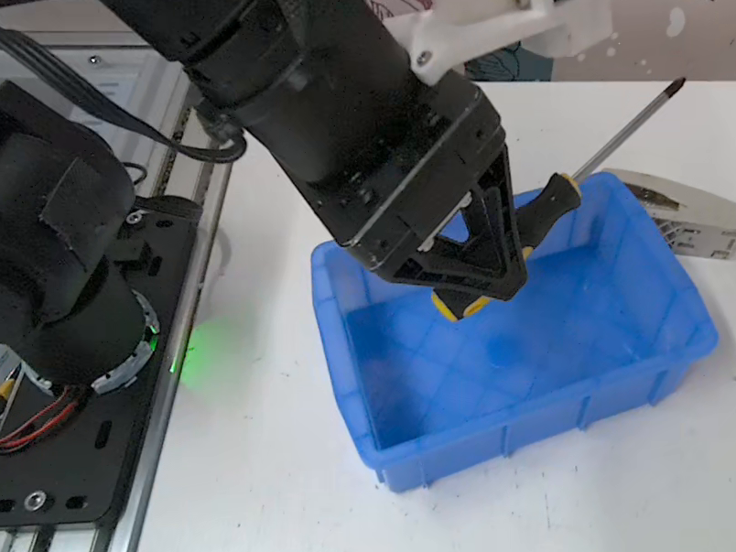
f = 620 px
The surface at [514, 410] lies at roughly 28.9 cm from the camera.
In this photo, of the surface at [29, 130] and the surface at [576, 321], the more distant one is the surface at [576, 321].
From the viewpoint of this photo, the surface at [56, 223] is 29.8 cm away.
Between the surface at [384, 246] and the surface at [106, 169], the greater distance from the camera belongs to the surface at [106, 169].
